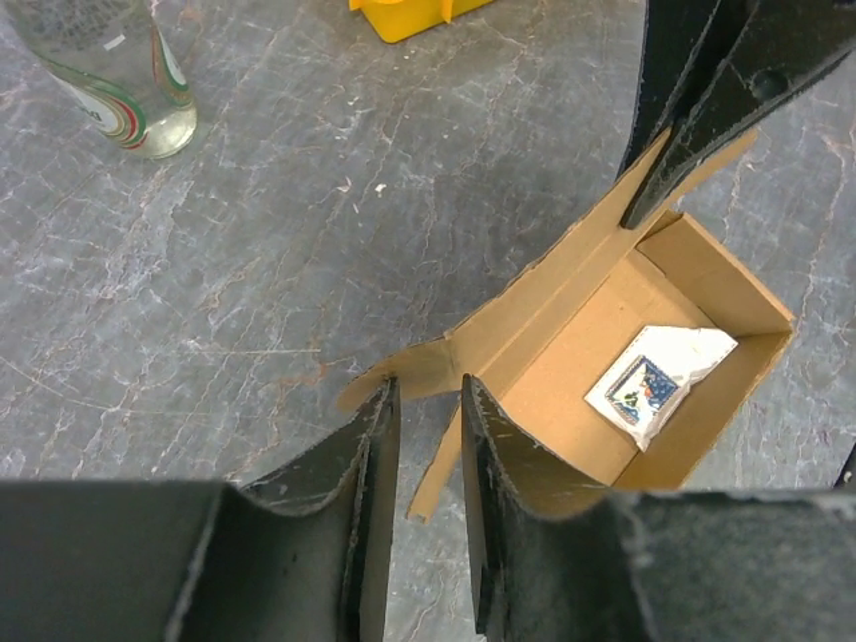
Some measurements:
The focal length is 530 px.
Q1. Is the gripper lined up with the box located at (396, 27) to within 5 cm?
A1. Yes

Q2. How far across, left or right, is the small packet from the jaws?
A2. 13.5 cm to the right

Q3. Determine the axial distance between the fingertips and the small packet.
A3. 10.0 cm

Q4. Work out how far the box located at (396, 27) is from the camera's viewpoint.
A4. 39.1 cm

